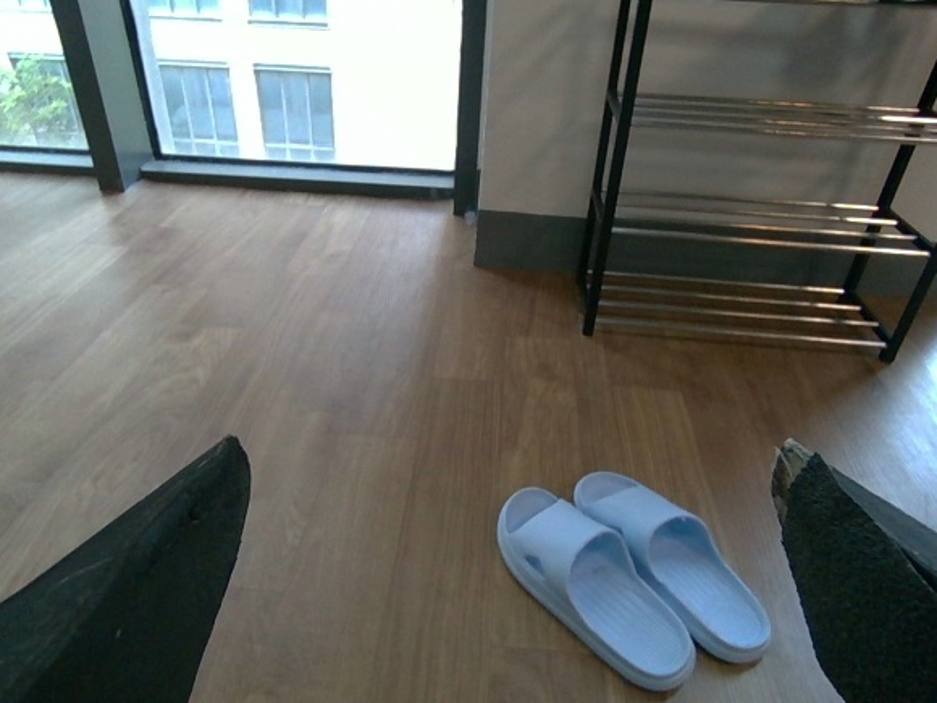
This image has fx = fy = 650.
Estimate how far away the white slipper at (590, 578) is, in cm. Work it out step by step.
Physical span ≈ 24.5 cm
Edge pixels: (506, 502), (691, 670)
Span in the image = √((691 - 506)² + (670 - 502)²) = 250 px
Distance from the camera = focal length × physical span / span in the image = 650 × 24.5 / 250 = 63.7 cm
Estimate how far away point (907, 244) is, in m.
1.082
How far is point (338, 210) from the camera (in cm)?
148.8
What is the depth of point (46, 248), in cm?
134.3
